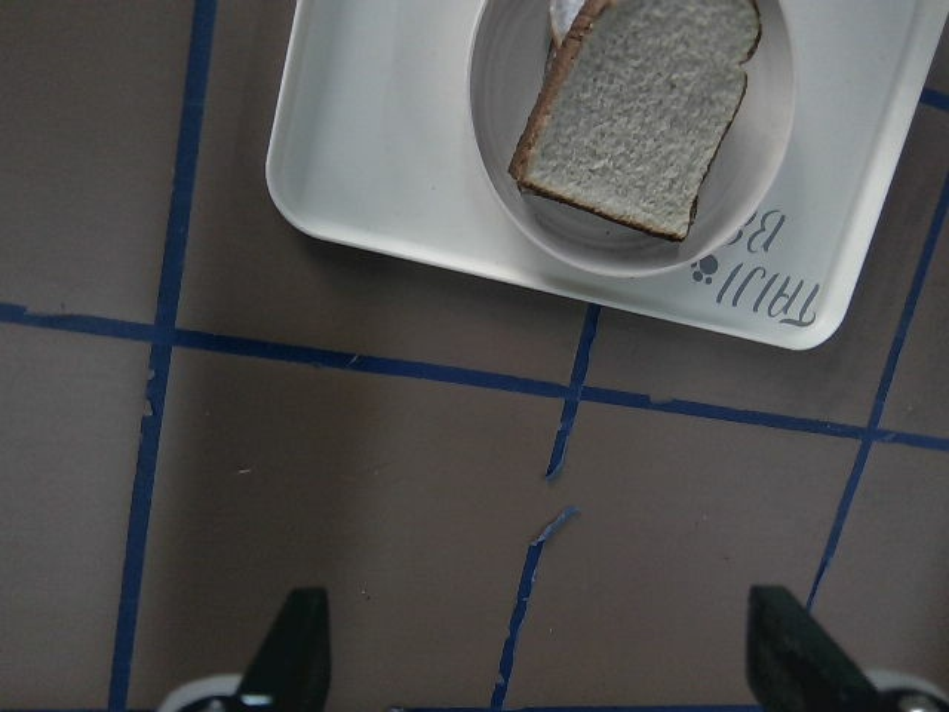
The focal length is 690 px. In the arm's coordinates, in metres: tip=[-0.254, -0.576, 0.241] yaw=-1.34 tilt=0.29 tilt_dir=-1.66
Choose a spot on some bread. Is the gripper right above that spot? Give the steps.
Bread: at (638, 104)
Spot straight below the gripper: (382, 375)
Offset right in the picture ~ 0.134 m
Offset up in the picture ~ 0.144 m
Picture right, in the arm's axes = (cos(yaw), sin(yaw)) = (cos(-1.34), sin(-1.34)) = (0.229, -0.973)
Picture up, in the arm's axes = (-sin(yaw), cos(yaw)) = (0.973, 0.229)
Move = offset right * picture right + offset up * picture up = 0.134 * (0.229, -0.973) + 0.144 * (0.973, 0.229) = (0.171, -0.097) m
New position = tip + move = (-0.254, -0.576) + (0.171, -0.097) = (-0.083, -0.673) m
Distance to move = sqrt(0.171**2 + (-0.097)**2) = 0.197 m
Lined up (within 0.02 m)? 0.197 >= 0.02, so no
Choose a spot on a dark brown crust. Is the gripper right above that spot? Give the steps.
Dark brown crust: at (574, 33)
Spot straight below the gripper: (382, 375)
Offset right in the picture ~ 0.096 m
Offset up in the picture ~ 0.176 m
Picture right, in the arm's axes = (cos(yaw), sin(yaw)) = (cos(-1.34), sin(-1.34)) = (0.229, -0.973)
Picture up, in the arm's axes = (-sin(yaw), cos(yaw)) = (0.973, 0.229)
Move = offset right * picture right + offset up * picture up = 0.096 * (0.229, -0.973) + 0.176 * (0.973, 0.229) = (0.193, -0.053) m
New position = tip + move = (-0.254, -0.576) + (0.193, -0.053) = (-0.061, -0.629) m
Distance to move = sqrt(0.193**2 + (-0.053)**2) = 0.200 m
Lined up (within 0.02 m)? 0.200 >= 0.02, so no
